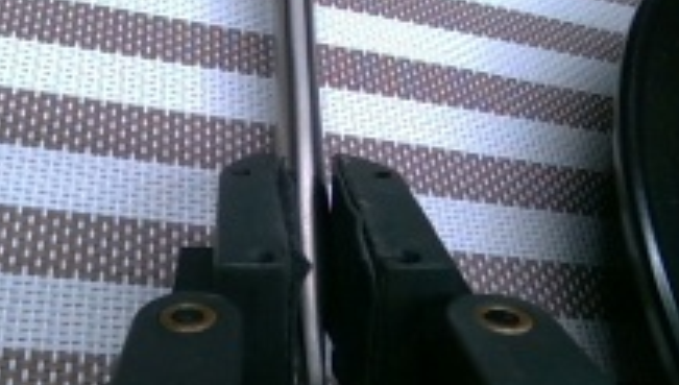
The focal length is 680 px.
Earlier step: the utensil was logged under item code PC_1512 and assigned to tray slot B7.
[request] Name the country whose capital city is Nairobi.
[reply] Nairobi is the capital city of Kenya.
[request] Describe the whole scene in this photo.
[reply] A black two-jaw gripper reaches in from the bottom of the view, with a thin, shiny metal rod between its jaws. Below is a woven surface with brown and white stripes, and a dark object with a curved edge is partly visible on the right.
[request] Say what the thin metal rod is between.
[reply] The two black gripper jaws.
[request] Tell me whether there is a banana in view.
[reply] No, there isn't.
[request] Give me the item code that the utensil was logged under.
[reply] The utensil was logged under item code PC_1512.
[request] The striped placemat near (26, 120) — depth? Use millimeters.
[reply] Somewhere near 108 millimeters.
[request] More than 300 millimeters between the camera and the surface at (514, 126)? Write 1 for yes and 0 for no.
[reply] 0
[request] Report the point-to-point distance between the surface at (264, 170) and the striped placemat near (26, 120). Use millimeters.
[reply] About 45 millimeters.
